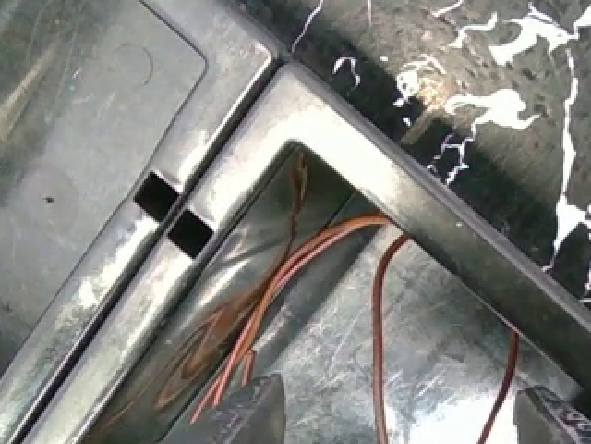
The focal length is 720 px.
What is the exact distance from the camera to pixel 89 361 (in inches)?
5.64

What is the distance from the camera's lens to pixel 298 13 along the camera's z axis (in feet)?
0.674

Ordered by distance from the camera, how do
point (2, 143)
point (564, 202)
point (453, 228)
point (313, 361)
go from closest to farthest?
point (453, 228) < point (564, 202) < point (313, 361) < point (2, 143)

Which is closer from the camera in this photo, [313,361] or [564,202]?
[564,202]

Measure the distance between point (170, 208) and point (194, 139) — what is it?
0.013m

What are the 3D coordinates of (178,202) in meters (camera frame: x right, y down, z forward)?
(-0.020, -0.003, 0.133)

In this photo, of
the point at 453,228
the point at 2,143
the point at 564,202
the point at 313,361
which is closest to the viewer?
the point at 453,228

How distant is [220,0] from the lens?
130 mm

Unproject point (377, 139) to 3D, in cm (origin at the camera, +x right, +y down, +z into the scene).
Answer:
(1.4, -1.4, 12.2)

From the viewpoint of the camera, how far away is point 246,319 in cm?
20.9

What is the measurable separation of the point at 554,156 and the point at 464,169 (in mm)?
24

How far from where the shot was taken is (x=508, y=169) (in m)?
0.190

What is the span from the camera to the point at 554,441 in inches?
4.37

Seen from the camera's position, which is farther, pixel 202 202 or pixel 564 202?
pixel 564 202

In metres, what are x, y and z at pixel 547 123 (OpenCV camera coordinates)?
(0.066, -0.026, 0.186)

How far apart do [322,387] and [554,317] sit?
0.108 m

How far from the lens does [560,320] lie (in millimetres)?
114

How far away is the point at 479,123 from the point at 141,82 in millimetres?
98

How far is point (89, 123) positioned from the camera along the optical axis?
228 mm

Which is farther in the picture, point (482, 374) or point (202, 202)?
point (482, 374)

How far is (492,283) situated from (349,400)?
4.04 inches

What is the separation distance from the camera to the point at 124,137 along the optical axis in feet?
0.738

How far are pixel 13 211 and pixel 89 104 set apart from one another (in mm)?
43
